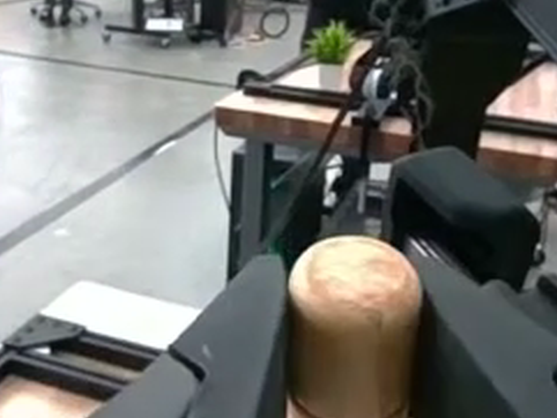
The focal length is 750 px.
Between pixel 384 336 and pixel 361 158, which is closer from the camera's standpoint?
pixel 384 336

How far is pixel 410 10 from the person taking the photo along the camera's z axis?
46.5cm

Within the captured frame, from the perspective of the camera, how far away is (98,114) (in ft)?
14.74

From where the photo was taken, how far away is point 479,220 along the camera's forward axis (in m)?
0.20

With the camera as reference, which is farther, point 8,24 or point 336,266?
point 8,24

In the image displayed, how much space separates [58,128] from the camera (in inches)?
167.07

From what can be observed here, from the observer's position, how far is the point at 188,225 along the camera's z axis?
3205 millimetres

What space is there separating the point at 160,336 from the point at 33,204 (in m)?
2.68

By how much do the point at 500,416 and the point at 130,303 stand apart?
833mm

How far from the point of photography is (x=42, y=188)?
3473 mm

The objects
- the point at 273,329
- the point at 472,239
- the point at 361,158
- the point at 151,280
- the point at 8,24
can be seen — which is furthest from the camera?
the point at 8,24

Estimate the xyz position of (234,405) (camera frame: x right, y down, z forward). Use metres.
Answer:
(-0.004, 0.017, 0.066)

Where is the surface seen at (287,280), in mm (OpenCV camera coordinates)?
(1, 9, 98)

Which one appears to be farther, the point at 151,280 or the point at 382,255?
the point at 151,280

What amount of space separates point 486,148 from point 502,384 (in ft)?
5.12

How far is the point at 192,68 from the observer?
17.203 ft

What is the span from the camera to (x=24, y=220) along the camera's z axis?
10.357 ft

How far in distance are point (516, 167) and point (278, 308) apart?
5.089ft

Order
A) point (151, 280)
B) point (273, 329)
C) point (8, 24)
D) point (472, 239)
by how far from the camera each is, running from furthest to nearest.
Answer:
point (8, 24) → point (151, 280) → point (472, 239) → point (273, 329)

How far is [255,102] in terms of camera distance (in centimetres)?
179.5

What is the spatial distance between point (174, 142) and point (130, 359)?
11.404 feet

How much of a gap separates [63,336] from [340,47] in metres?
1.38

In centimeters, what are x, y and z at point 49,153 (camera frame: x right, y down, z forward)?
(-119.0, -29.0, 387.0)
